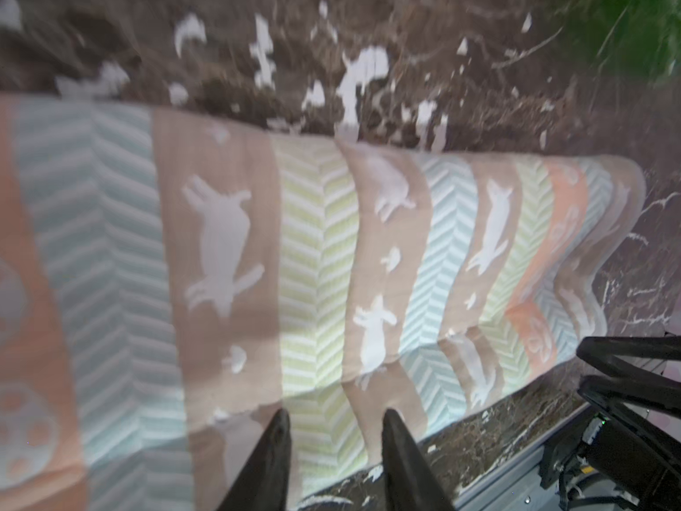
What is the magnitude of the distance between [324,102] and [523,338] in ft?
0.597

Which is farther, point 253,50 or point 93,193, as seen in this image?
point 253,50

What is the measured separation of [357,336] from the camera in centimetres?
13.6

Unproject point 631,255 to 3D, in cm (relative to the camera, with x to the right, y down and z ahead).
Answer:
(32.6, 0.0, 34.1)

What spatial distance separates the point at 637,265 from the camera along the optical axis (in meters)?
0.360

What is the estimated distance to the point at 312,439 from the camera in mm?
130

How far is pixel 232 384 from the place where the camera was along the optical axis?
0.111 metres

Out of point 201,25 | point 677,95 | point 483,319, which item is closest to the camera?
point 201,25

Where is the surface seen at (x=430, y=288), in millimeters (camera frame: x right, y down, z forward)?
(44, 15, 148)

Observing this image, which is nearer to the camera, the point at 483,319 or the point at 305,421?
the point at 305,421

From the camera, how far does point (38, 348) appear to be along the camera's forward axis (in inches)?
3.08

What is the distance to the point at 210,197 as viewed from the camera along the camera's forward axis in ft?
0.290

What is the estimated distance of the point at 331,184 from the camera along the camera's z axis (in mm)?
105

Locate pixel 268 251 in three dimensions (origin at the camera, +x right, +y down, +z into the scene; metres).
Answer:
(-0.024, -0.001, 0.100)

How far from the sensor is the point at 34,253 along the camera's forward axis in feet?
0.239

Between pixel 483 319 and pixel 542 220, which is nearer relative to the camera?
pixel 542 220

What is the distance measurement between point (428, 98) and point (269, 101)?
0.271 ft

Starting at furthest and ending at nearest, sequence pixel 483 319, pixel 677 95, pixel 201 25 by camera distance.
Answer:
pixel 677 95
pixel 483 319
pixel 201 25

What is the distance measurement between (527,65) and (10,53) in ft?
0.756

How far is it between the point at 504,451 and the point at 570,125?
288 mm

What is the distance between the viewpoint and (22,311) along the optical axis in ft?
0.244

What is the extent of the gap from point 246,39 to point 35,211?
3.20 inches

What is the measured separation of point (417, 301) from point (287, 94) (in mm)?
104
